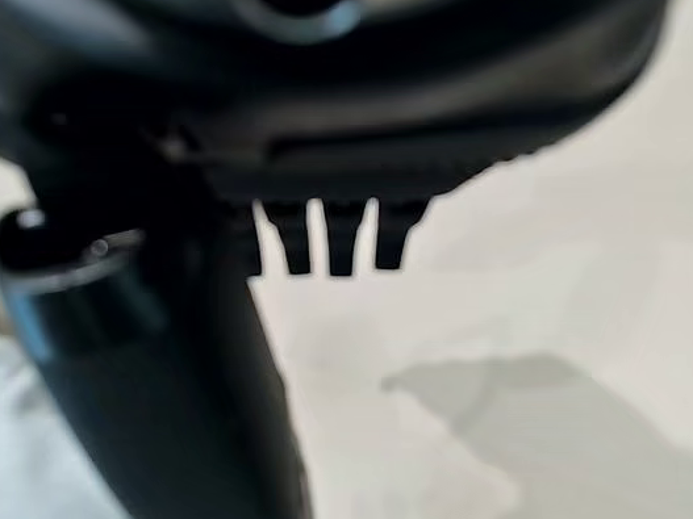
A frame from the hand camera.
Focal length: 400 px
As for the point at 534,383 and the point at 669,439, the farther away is the point at 534,383.
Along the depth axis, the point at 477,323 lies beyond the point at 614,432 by 7.8 cm.
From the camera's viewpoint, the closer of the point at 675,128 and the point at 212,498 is the point at 212,498.
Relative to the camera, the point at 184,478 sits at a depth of 8.3 cm.
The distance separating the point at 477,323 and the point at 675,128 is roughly 19.8 cm.
